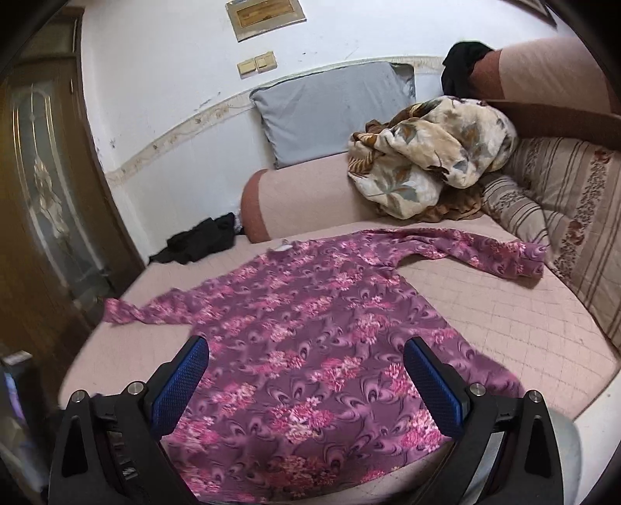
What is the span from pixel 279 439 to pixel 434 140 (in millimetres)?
663

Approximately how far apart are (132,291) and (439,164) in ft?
3.67

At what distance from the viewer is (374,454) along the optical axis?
0.582ft

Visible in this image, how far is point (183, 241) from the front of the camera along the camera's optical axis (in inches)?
32.32

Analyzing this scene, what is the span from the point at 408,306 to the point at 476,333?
116 mm

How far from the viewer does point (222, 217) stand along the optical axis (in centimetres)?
84.7

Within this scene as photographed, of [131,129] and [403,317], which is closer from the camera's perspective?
[403,317]

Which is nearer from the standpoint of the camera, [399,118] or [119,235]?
[399,118]

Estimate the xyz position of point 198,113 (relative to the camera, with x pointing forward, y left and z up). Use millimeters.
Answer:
(869, 506, 726)

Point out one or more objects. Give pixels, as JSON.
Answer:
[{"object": "wooden glass-paned door", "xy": [47, 218]}]

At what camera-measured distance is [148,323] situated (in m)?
0.52

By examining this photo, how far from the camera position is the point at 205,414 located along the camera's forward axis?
25.5 centimetres

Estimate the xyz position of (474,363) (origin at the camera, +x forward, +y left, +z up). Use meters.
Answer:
(0.192, -0.181, -0.103)

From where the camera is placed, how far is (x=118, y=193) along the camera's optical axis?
105.2 cm

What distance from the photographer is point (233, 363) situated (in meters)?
0.34

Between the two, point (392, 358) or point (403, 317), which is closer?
point (392, 358)

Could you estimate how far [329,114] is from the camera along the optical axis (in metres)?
0.74

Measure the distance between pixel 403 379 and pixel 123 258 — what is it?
1.48m
